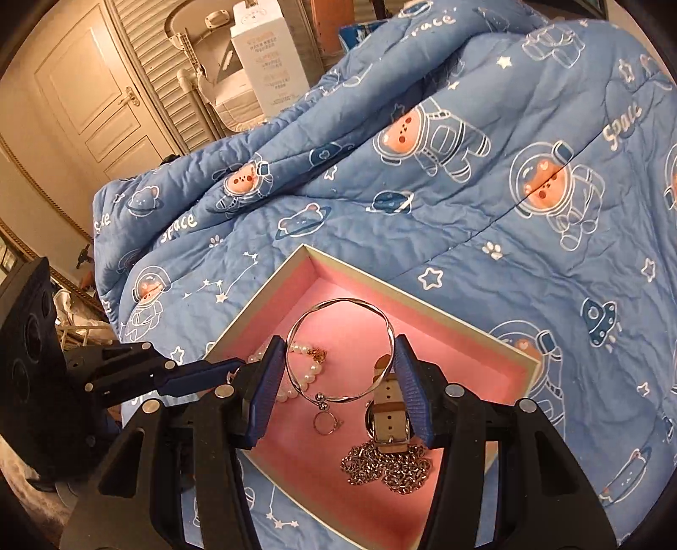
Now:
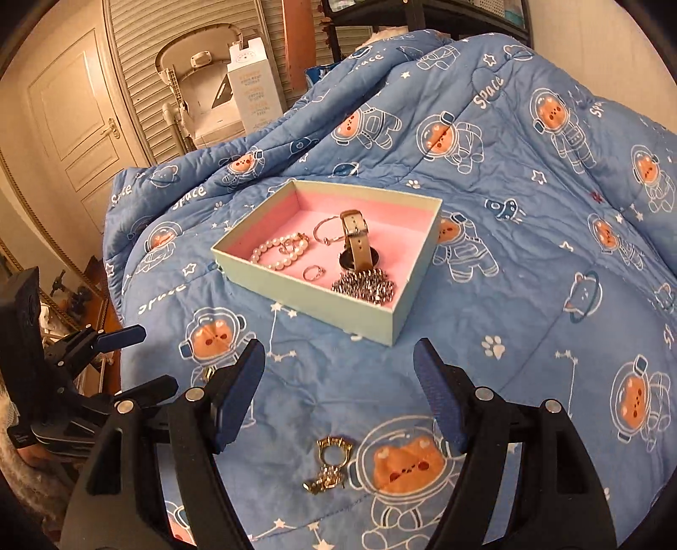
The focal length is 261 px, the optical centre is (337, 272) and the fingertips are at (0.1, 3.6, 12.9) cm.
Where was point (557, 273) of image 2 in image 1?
[618, 445]
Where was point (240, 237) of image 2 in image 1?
[237, 336]
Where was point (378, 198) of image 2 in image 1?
[436, 318]
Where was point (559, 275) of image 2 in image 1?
[619, 449]
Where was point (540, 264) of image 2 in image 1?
[609, 430]
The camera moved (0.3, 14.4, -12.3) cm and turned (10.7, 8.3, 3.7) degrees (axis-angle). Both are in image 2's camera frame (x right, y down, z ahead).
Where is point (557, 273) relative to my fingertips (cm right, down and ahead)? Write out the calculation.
Same point in image 1: (618, 445)
Lens distortion: too large to triangulate
Depth by eye ~ 20.1 cm
Right of the camera ~ 22.9 cm
Down from the camera ~ 0.1 cm
Offset = (right, down, depth) - fingertips = (22.9, 0.1, 20.1) - (0.1, 3.6, 12.9) = (22.8, -3.5, 7.2) cm
Between the fingers? no
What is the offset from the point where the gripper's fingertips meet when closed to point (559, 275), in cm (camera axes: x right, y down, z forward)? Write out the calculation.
Same point in image 1: (619, 449)
Lens distortion: too large to triangulate
Depth by eye ~ 19.8 cm
Right of the camera ~ 23.0 cm
Down from the camera ~ 0.3 cm
Offset = (right, down, depth) - fingertips = (23.0, 0.3, 19.8) - (0.1, 3.6, 12.9) = (22.9, -3.3, 6.9) cm
Between the fingers? no
